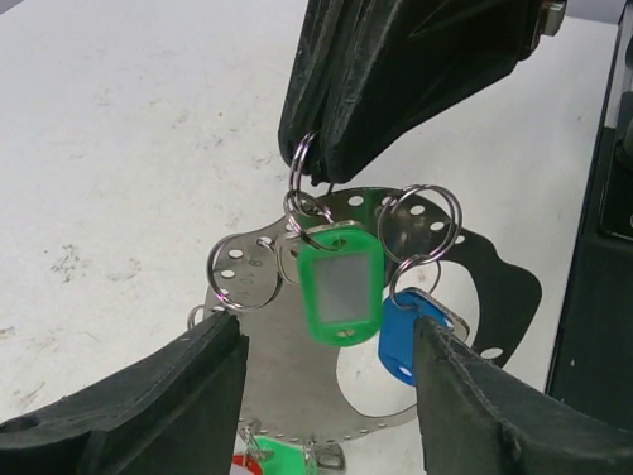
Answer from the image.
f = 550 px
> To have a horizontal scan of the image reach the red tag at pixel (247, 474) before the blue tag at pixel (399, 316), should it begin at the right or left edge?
Left
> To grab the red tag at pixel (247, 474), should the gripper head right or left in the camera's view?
Left
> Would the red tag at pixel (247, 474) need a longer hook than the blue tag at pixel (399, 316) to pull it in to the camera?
Yes
